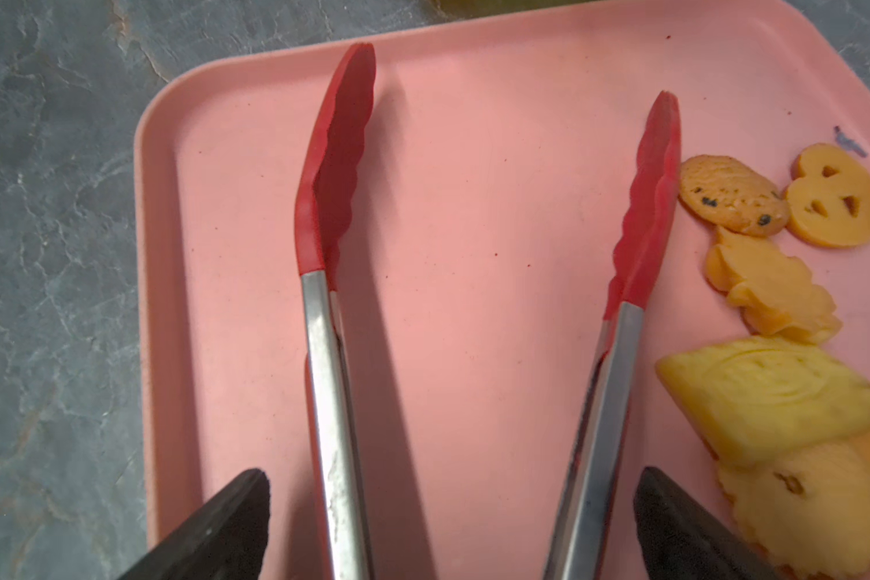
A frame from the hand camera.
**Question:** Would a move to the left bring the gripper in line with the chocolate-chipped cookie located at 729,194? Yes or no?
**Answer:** no

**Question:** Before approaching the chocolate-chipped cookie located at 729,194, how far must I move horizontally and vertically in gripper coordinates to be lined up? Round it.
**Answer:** right: 10 centimetres / up: 5 centimetres

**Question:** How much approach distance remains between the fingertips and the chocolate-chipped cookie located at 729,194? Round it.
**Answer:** 8 centimetres

